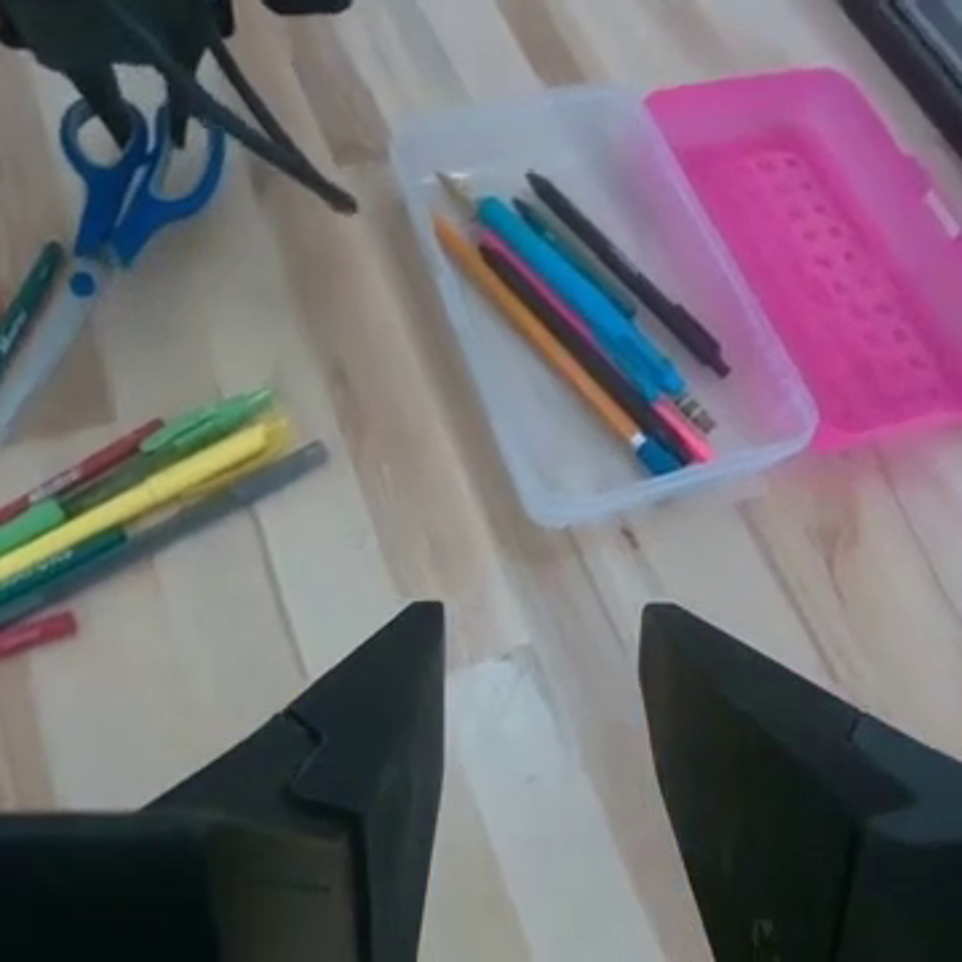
Is it false that the blue-handled scissors sits left of the photo's centre?
No

To centre the blue-handled scissors in the photo, should the blue-handled scissors be slid right or left, as seen from the camera?
Right

